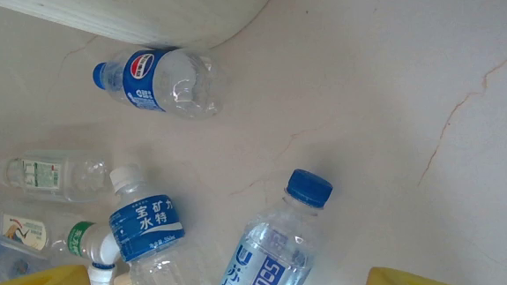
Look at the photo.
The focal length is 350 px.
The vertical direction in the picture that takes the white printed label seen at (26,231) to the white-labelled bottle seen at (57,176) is up.
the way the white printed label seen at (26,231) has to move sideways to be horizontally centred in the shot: right.
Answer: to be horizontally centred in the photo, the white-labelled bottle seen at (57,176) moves right.
